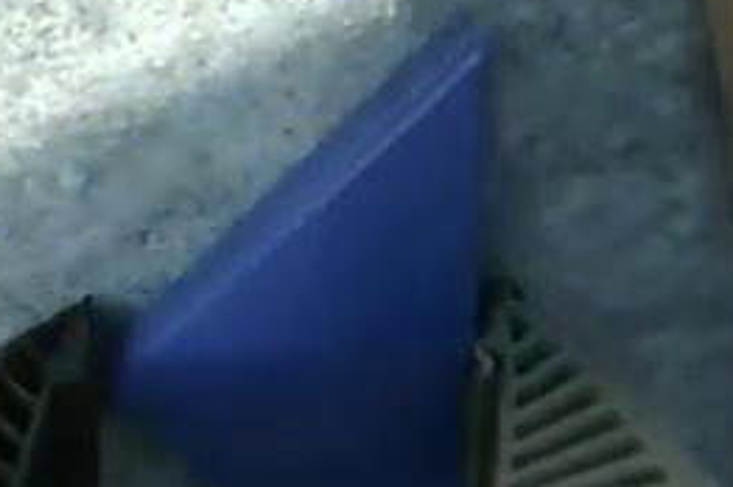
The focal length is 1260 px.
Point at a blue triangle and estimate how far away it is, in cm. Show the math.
Pixel: (345, 359)
Endpoints: (136, 316), (476, 337)
Size in the image = √((476 - 136)² + (337 - 316)²) = 341 px
Real size ≈ 3.1 cm
Depth = focal length · real size / size in the image = 1260 · 3.1 / 341 = 11.5 cm
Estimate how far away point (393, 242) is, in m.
0.11
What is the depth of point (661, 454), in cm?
10.0
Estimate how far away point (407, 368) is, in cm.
11.7
